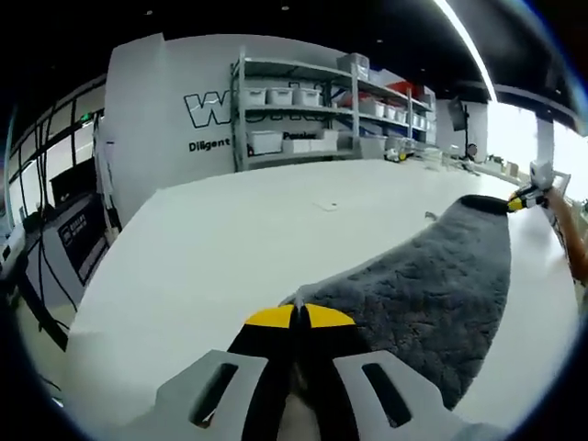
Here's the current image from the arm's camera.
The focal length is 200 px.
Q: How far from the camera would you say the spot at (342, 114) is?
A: The depth is 256.2 centimeters.
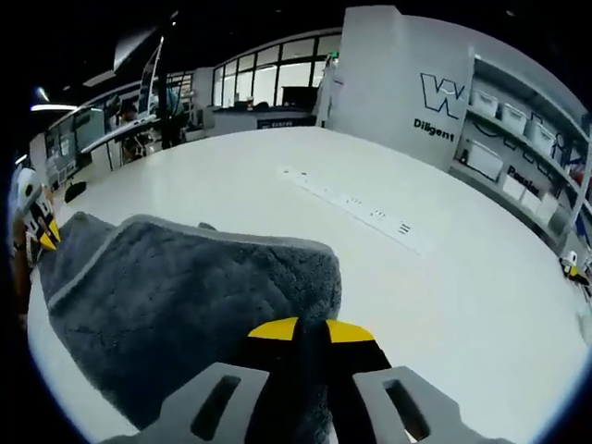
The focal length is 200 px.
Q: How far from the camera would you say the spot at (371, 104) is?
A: The depth is 195.7 centimeters.
